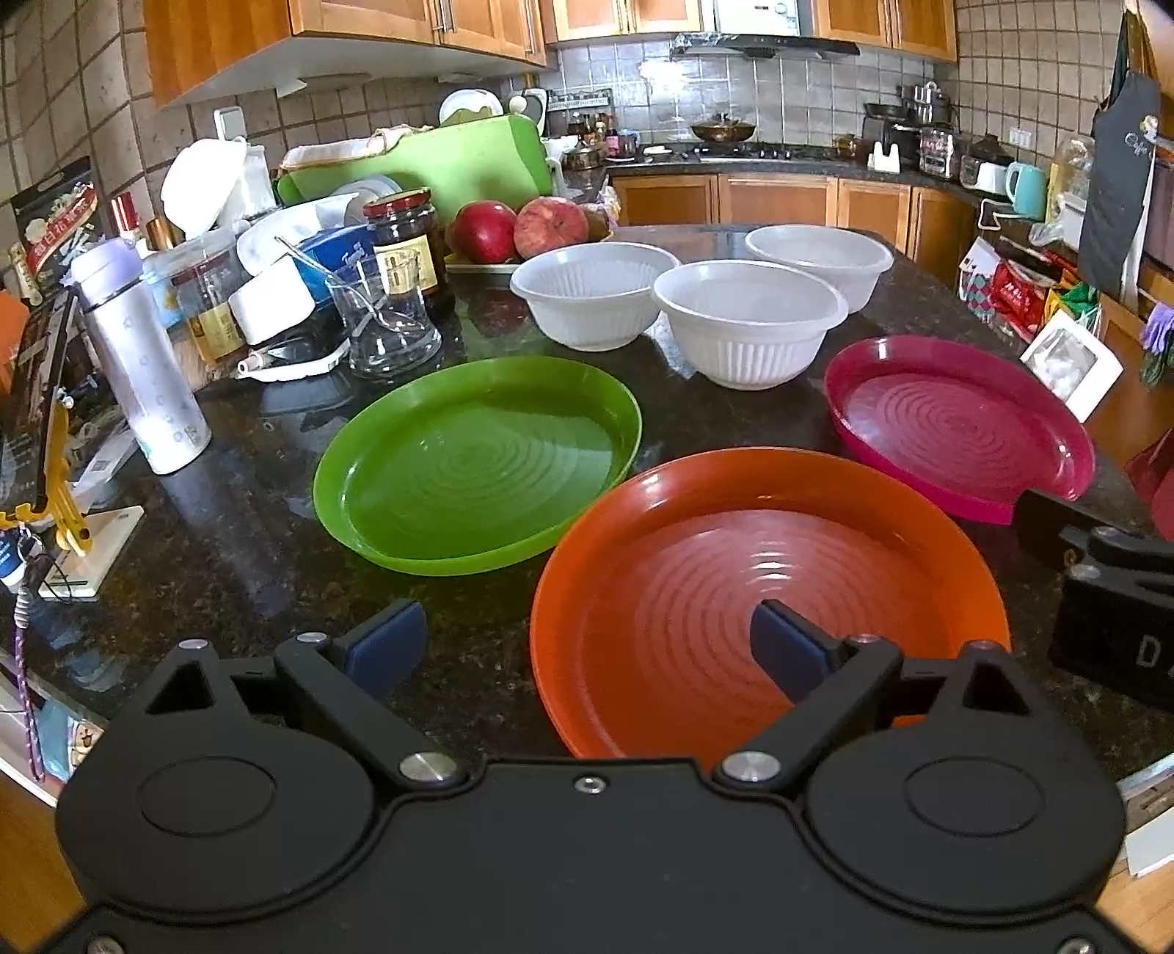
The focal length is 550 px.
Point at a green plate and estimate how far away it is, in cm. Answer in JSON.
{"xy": [478, 463], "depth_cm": 30.3}
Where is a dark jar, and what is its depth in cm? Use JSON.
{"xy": [404, 235], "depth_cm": 42.6}
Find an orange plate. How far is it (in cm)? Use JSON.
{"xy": [697, 612], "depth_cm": 20.9}
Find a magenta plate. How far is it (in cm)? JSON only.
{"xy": [954, 426], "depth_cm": 28.5}
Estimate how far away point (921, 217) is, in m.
2.106
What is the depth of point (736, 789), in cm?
5.6
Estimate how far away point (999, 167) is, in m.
1.487
